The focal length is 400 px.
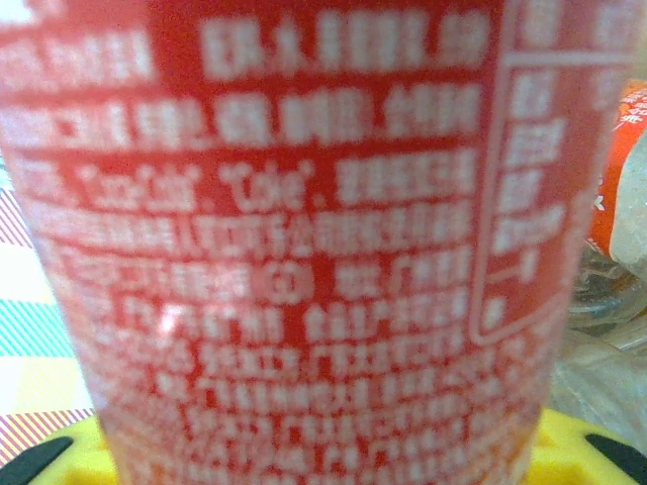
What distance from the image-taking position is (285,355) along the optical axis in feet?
0.15

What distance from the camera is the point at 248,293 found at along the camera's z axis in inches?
1.75

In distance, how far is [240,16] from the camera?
0.121 ft

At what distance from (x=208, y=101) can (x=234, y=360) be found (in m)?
0.03

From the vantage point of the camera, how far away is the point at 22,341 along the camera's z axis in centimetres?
64.1

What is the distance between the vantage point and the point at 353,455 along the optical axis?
0.163ft

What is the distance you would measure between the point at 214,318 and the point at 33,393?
2.595ft

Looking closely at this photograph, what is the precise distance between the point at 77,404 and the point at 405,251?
83.4 centimetres

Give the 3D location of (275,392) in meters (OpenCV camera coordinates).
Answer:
(-0.005, 0.018, 0.047)

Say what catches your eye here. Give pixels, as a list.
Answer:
- orange-labelled bottle (622,172)

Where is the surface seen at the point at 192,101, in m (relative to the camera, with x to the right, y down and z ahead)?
(-0.013, -0.014, 0.040)

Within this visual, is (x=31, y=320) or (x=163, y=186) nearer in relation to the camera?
(x=163, y=186)

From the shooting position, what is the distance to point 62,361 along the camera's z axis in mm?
683

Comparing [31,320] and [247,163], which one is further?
[31,320]

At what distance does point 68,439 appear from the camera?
0.06 meters

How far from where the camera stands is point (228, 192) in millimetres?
42

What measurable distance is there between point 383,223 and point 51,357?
0.81 meters
